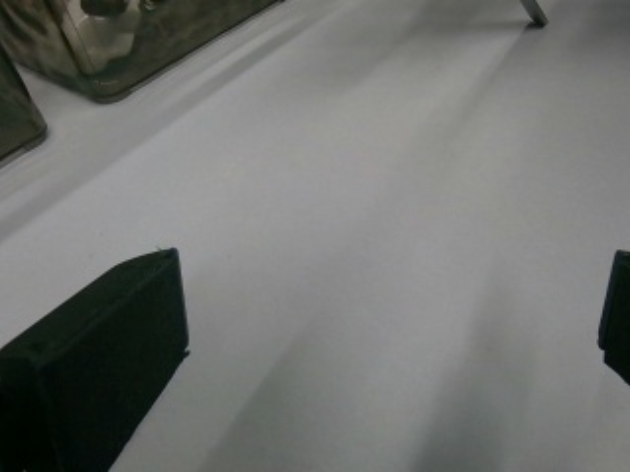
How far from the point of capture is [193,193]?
170 millimetres

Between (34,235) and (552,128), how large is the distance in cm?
22.3

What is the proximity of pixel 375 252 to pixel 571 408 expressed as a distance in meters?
0.078

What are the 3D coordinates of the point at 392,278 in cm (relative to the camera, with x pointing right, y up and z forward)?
(2.7, -1.5, 14.6)

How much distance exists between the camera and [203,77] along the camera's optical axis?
21.8cm

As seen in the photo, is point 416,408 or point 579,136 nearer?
point 416,408

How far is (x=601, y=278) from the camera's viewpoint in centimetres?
14.6

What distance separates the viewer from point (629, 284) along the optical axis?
0.069 meters

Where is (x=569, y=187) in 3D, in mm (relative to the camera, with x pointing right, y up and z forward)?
(110, 21, 174)

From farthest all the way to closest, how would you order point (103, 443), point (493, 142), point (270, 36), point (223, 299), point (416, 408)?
point (270, 36) > point (493, 142) > point (223, 299) > point (416, 408) > point (103, 443)

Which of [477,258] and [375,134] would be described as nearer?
[477,258]

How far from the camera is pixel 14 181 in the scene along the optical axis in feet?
0.565

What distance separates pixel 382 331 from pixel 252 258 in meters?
0.051

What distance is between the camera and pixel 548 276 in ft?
0.480

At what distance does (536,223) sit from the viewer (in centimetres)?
16.2

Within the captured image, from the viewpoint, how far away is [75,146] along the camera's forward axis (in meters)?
0.185
